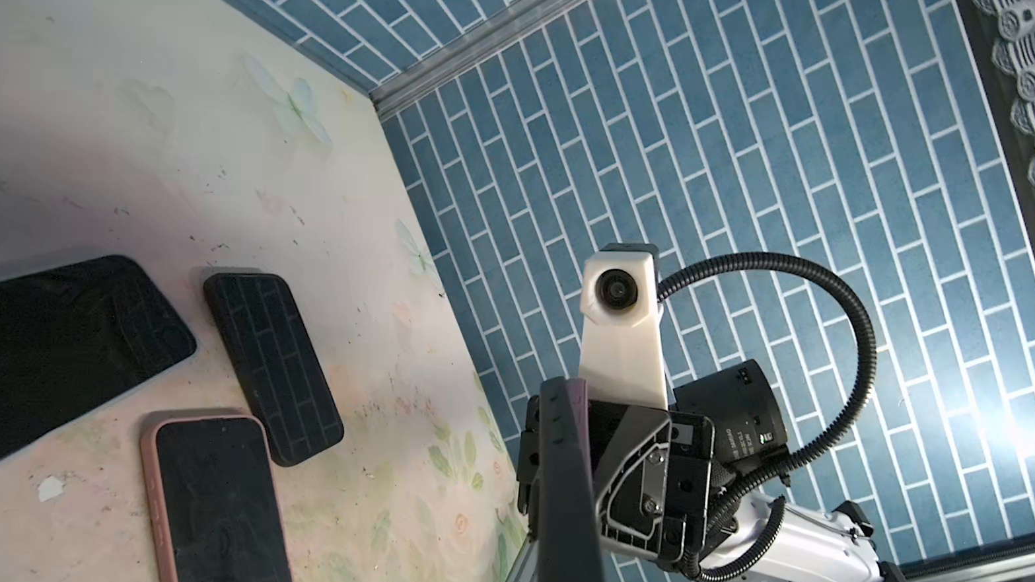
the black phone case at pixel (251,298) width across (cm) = 6.5
